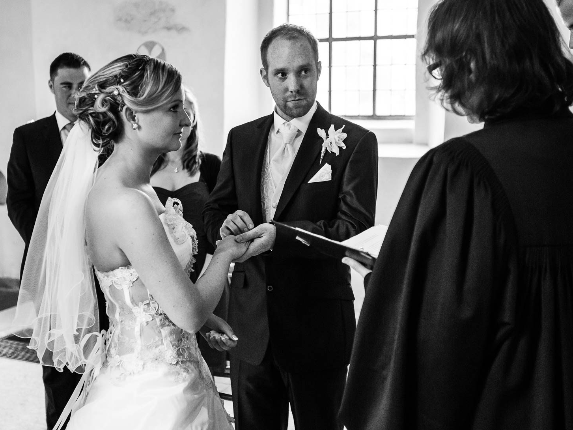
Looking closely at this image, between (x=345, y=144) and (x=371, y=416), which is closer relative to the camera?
(x=371, y=416)

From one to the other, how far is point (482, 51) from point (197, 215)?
94.7 inches

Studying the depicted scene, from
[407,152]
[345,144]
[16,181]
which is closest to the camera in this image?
[345,144]

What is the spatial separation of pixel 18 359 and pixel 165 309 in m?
3.50

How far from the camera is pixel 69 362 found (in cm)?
240

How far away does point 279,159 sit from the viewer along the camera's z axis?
2.69 meters

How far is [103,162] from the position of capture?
107 inches

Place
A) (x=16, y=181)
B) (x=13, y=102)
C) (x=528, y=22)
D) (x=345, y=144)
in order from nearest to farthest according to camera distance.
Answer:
(x=528, y=22)
(x=345, y=144)
(x=16, y=181)
(x=13, y=102)

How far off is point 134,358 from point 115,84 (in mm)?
895

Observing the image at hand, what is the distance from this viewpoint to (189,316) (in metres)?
1.95

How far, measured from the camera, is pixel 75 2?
606 cm

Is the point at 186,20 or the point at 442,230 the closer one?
the point at 442,230

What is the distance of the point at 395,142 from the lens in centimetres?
579

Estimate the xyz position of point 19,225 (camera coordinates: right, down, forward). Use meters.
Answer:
(-1.52, 0.06, 3.58)

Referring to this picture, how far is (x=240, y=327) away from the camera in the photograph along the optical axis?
2644mm

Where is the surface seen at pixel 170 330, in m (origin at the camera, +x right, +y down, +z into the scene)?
(-0.39, 0.38, 2.11)

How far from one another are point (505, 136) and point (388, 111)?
4672 mm

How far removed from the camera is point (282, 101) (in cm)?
268

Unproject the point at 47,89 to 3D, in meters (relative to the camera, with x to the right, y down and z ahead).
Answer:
(-2.41, -1.26, 6.33)

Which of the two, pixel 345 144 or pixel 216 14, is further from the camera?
pixel 216 14

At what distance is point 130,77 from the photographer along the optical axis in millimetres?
2027

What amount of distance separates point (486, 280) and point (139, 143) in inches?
48.1

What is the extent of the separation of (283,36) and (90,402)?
164 centimetres
